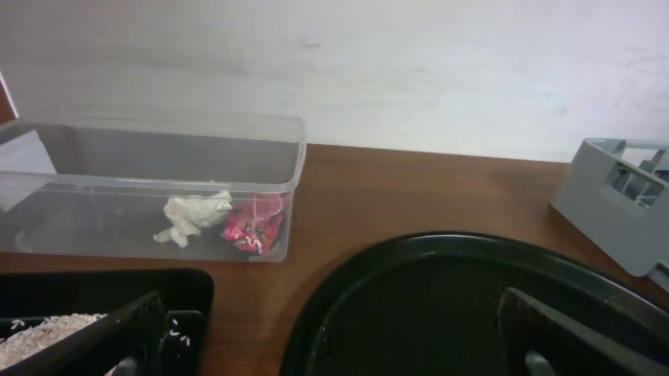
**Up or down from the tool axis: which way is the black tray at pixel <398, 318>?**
Down

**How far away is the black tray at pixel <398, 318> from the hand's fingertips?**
Approx. 22.5 centimetres

